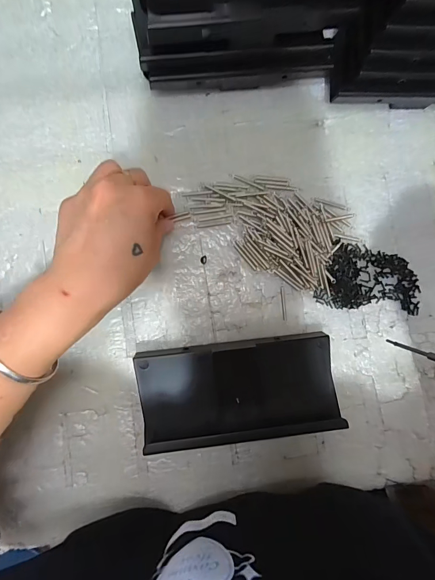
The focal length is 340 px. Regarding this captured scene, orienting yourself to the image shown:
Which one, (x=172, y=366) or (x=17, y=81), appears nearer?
(x=172, y=366)

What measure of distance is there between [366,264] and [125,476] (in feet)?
0.940

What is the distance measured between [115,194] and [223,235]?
0.374 feet

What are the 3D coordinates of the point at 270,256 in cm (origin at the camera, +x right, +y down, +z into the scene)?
(4.8, -3.0, 30.9)

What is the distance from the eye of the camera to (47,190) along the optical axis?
31.0 centimetres

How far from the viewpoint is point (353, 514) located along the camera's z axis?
0.920 ft

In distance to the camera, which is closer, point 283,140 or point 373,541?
point 373,541

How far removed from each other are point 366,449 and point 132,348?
22.6cm

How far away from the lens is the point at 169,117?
0.322 metres

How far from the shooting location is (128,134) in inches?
12.50

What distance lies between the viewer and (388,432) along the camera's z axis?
302mm

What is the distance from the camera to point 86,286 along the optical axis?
214 mm

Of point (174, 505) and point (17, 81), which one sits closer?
point (174, 505)

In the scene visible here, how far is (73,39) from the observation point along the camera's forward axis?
32.4cm

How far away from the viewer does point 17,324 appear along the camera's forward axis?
0.204 m

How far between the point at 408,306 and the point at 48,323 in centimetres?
30.3

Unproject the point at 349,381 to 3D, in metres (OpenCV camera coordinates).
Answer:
(0.120, 0.084, 0.307)

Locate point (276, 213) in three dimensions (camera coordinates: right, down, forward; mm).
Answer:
(54, -70, 311)

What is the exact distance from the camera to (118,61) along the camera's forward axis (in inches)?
12.79

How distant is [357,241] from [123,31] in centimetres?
30.2
